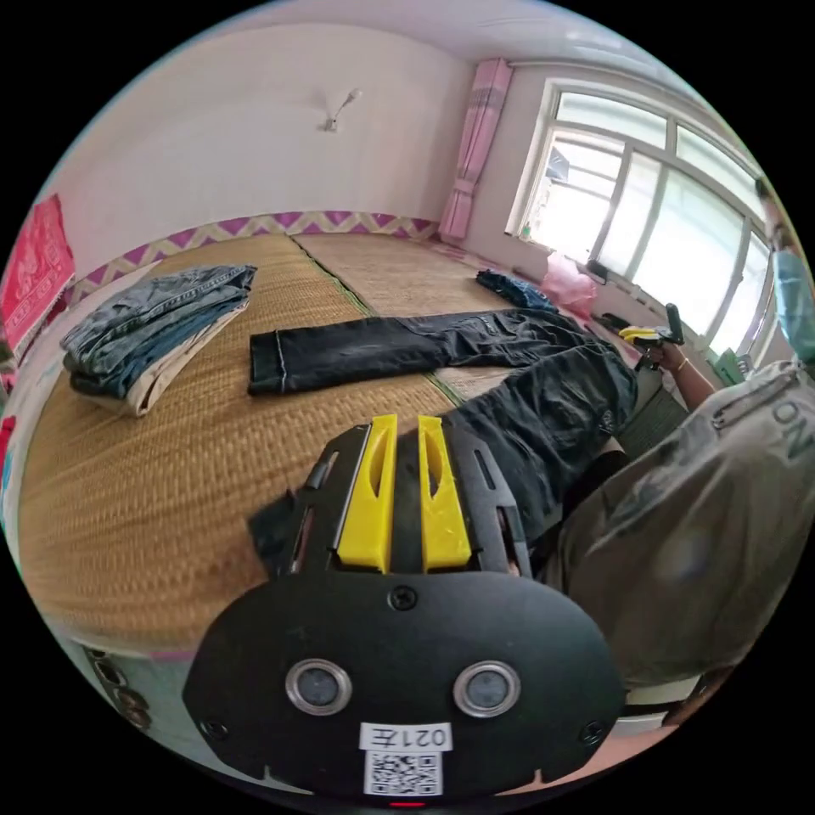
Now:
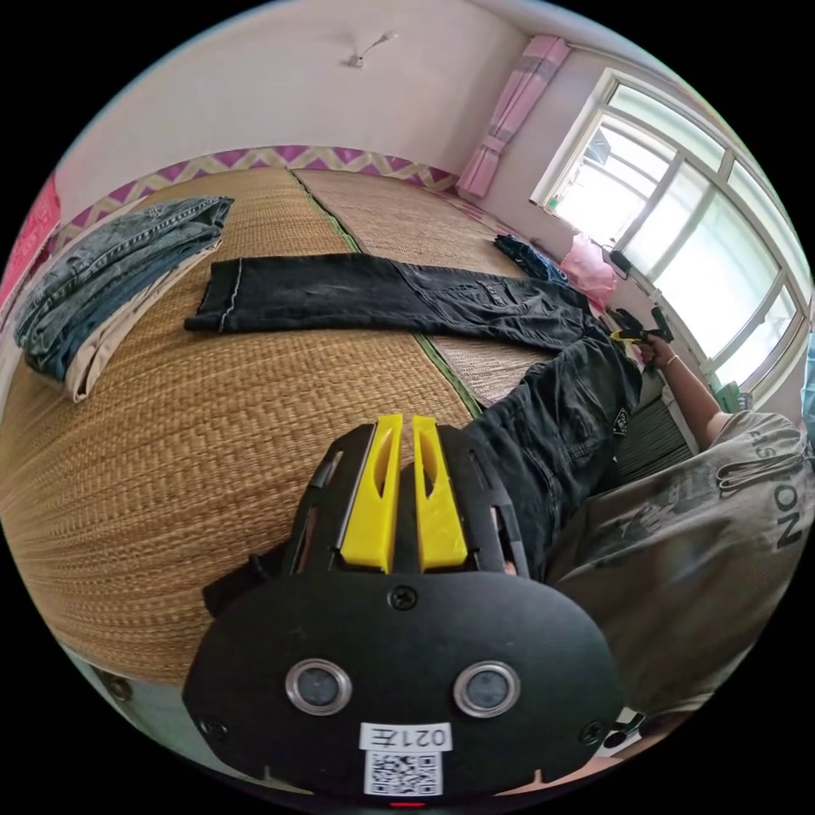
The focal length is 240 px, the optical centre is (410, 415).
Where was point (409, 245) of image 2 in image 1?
[400, 294]
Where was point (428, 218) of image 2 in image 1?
[415, 267]
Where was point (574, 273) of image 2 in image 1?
[555, 291]
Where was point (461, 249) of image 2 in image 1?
[446, 290]
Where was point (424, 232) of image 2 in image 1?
[412, 280]
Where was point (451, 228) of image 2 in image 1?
[436, 273]
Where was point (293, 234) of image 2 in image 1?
[306, 294]
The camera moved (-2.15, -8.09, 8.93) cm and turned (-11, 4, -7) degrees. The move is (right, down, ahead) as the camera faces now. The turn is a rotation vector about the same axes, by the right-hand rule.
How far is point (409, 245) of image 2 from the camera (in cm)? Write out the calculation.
Match in image 1: (400, 294)
Lens distortion: too large to triangulate
Depth ≈ 60.4 cm
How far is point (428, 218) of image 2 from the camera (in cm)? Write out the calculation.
Match in image 1: (415, 267)
Lens distortion: too large to triangulate
Depth ≈ 89.7 cm
